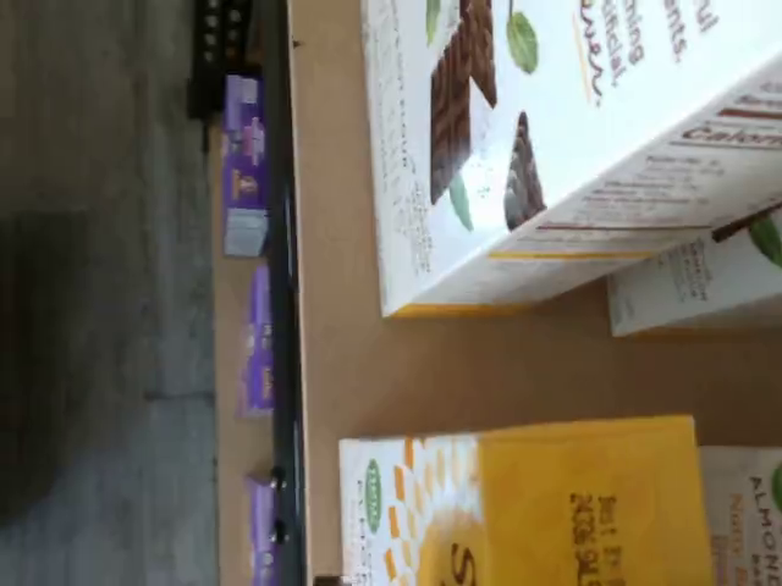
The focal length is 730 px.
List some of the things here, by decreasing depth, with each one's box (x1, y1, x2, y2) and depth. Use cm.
- purple box: [222, 76, 268, 256], 72.5 cm
- purple box: [239, 264, 274, 416], 70.3 cm
- purple box: [246, 479, 279, 586], 67.8 cm
- yellow and white box: [701, 447, 782, 586], 26.1 cm
- white almond box: [608, 210, 782, 337], 22.7 cm
- white almond box: [362, 0, 782, 316], 15.1 cm
- yellow and white box: [340, 416, 712, 586], 13.0 cm

